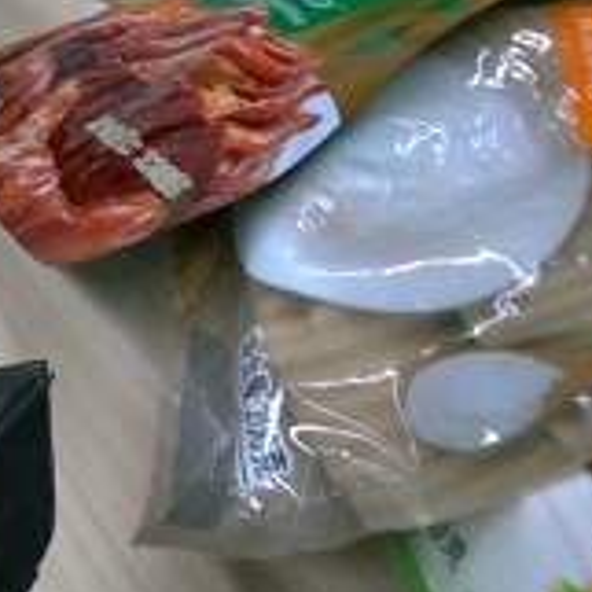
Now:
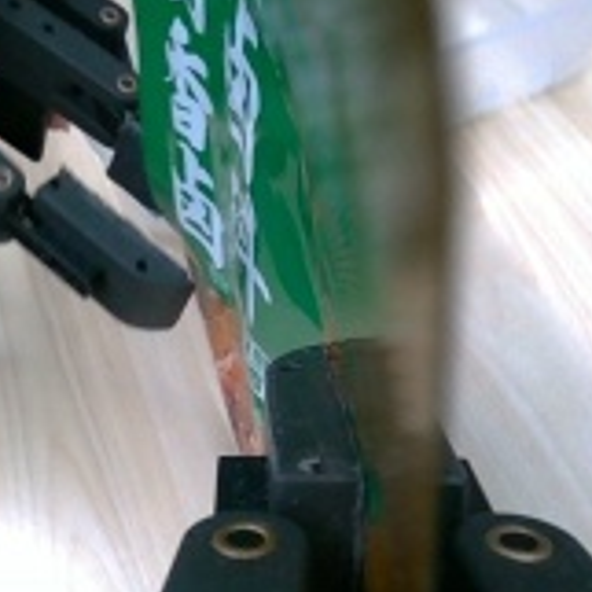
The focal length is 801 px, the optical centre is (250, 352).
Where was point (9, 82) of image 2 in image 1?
out of view
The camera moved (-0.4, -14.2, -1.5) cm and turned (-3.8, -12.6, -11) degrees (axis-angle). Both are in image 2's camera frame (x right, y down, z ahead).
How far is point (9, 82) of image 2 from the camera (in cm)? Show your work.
In image 1: out of view, so can't triangulate
Depth ~ 22.3 cm
